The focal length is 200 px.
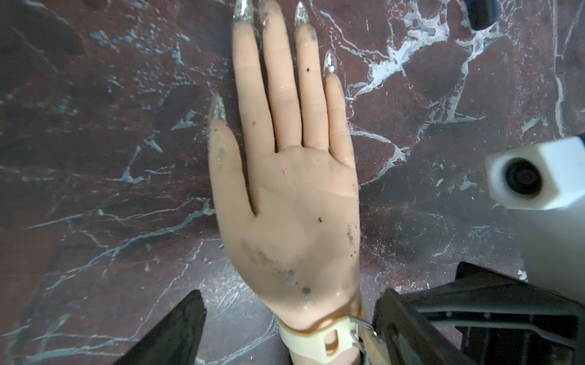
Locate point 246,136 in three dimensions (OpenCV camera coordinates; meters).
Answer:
(-0.026, -0.025, 0.117)

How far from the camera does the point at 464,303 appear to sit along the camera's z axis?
10.1 centimetres

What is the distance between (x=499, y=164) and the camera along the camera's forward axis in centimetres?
12.6

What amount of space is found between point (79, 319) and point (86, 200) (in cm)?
6.5

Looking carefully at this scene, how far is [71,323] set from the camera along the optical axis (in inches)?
4.54

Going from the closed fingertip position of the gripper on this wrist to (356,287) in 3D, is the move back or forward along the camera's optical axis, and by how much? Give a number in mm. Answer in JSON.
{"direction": "forward", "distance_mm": 26}

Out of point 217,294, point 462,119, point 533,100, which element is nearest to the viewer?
point 217,294

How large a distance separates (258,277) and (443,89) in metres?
0.22

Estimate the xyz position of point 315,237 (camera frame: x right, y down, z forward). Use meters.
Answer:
(0.013, 0.029, 0.114)

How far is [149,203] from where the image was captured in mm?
123

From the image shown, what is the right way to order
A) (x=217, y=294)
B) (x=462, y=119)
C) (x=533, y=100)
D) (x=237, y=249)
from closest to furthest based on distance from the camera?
(x=237, y=249)
(x=217, y=294)
(x=462, y=119)
(x=533, y=100)

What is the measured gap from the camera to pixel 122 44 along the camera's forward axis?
11.2cm

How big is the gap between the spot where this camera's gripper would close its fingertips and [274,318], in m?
0.07

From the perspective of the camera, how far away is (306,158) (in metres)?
0.12

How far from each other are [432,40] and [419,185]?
4.69 inches

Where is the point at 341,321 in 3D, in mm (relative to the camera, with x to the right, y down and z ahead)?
(28, 73, 114)

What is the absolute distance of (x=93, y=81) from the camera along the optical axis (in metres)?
0.11

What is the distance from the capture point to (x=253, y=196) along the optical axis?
4.49 inches

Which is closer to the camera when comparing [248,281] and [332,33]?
[248,281]

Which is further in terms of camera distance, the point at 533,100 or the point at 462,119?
the point at 533,100

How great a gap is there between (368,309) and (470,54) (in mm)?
242

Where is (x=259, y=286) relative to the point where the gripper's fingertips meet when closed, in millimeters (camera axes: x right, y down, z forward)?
(-17, 2, 13)

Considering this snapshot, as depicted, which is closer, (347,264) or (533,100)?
(347,264)

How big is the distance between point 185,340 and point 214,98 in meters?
0.12

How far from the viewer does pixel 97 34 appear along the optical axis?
109mm

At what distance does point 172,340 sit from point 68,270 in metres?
0.09

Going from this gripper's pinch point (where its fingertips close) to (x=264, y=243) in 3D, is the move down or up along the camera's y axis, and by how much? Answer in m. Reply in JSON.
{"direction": "up", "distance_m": 0.020}
